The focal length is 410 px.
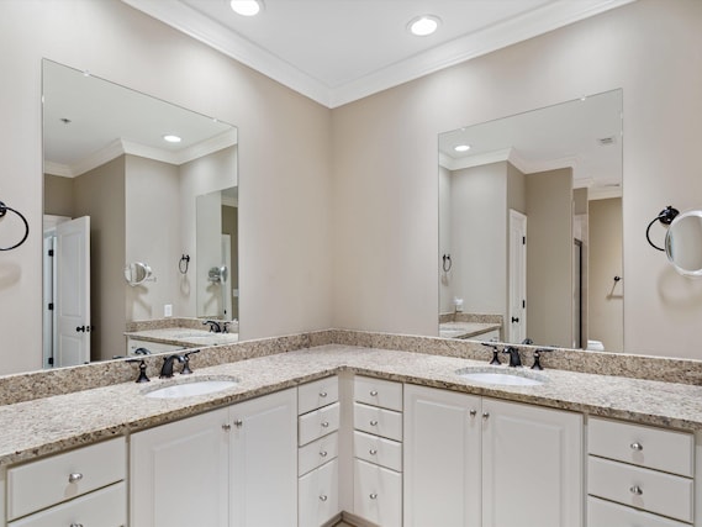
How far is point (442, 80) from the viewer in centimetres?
257

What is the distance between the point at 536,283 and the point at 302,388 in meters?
1.38

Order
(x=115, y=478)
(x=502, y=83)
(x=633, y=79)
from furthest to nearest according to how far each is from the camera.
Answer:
(x=502, y=83)
(x=633, y=79)
(x=115, y=478)

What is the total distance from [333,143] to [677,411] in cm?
256

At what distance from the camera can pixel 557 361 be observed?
6.99ft

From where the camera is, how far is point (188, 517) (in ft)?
5.12

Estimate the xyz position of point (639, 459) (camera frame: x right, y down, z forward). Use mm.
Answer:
(1025, 696, 1461)

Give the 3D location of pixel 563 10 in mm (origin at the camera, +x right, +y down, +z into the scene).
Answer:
(1089, -1299, 2110)

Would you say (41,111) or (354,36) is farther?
(354,36)

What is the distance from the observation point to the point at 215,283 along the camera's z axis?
2342 mm

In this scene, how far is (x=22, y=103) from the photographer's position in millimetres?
1611

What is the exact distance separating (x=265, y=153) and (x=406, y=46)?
1.09 metres

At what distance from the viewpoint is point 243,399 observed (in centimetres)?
178

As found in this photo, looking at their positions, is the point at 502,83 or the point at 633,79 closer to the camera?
the point at 633,79

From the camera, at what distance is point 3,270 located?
1546mm

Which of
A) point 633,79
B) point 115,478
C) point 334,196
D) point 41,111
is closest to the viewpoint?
point 115,478

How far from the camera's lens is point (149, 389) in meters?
1.82

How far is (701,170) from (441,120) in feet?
4.39

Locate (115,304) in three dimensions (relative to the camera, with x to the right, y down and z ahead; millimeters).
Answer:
(-1109, 192, 1917)

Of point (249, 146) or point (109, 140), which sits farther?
point (249, 146)

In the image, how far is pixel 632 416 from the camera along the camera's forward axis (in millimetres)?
1458

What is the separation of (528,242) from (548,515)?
131 cm

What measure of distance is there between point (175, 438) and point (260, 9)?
2.07 meters
